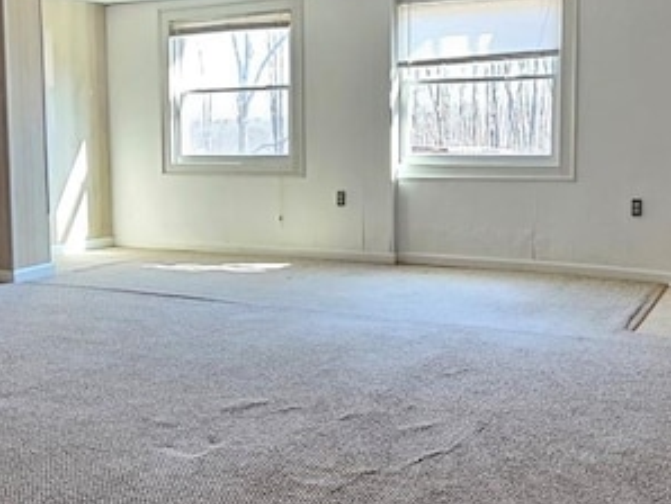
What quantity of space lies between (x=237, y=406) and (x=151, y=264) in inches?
140

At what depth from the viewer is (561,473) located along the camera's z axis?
2341mm

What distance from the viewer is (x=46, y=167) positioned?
5.75 m

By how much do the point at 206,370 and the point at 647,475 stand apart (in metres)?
1.76

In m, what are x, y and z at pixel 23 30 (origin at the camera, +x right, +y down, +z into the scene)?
(-2.14, -1.53, 5.48)

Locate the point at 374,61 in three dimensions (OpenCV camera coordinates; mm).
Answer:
(292, -1438, 6071)

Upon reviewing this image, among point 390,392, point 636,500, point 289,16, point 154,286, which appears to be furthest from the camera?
point 289,16

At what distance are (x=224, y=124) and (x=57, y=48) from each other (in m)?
1.52

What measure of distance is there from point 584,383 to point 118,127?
527 centimetres

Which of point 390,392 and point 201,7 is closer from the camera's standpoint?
point 390,392

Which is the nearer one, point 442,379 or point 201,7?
point 442,379

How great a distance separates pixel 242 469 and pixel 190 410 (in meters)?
0.56

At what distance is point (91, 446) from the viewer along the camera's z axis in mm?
2535

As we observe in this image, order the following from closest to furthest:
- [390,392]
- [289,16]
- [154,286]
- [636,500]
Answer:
1. [636,500]
2. [390,392]
3. [154,286]
4. [289,16]

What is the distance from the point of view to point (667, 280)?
540 centimetres

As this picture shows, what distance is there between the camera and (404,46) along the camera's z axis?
605 cm

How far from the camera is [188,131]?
7054mm

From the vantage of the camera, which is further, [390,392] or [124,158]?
[124,158]

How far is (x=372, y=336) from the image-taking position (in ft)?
12.9

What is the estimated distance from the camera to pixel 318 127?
6.39m

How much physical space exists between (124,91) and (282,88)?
62.2 inches

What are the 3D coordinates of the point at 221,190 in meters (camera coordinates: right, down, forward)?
(-0.98, -0.54, 6.92)

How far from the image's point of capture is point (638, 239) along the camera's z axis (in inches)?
216
